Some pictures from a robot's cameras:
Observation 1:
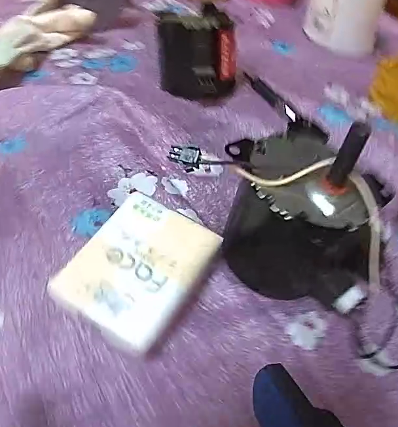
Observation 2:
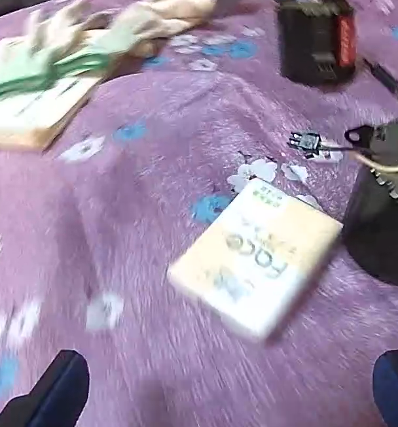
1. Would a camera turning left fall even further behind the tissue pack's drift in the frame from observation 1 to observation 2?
Yes
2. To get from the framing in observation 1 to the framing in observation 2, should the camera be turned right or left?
Left
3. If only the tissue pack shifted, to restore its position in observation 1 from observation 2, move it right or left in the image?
Left
